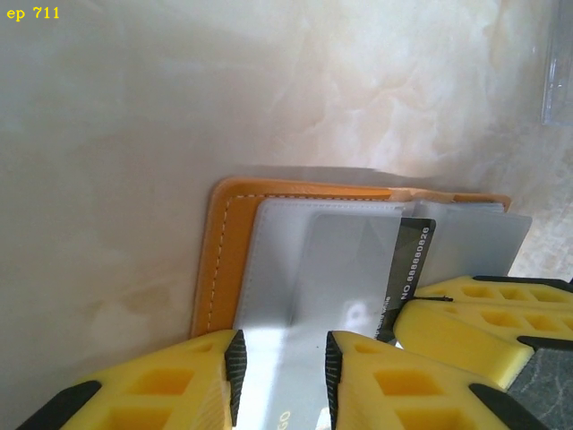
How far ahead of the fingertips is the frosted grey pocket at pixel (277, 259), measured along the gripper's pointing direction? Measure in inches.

0.3

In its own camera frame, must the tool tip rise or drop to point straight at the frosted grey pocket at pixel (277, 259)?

up

